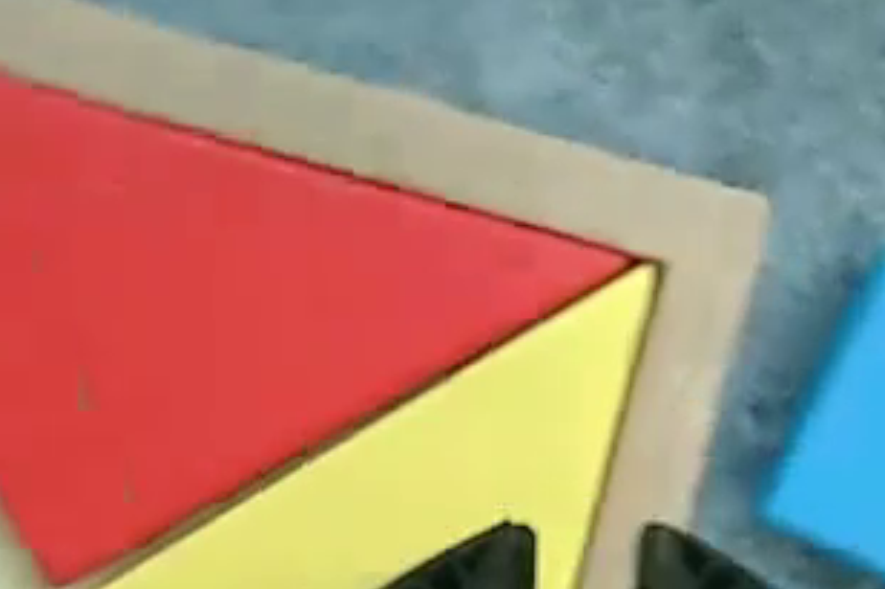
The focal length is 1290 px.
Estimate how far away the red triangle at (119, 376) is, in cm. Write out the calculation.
True span ≈ 4.9 cm
Endpoints: (59, 582), (191, 133)
Span in the image = sqrt((191 - 59)^2 + (582 - 133)^2) = 468 px
Distance from the camera = focal length * true span / span in the image = 1290 * 4.9 / 468 = 13.5 cm
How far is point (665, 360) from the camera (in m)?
0.143
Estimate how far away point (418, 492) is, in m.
0.138
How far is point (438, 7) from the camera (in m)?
0.153
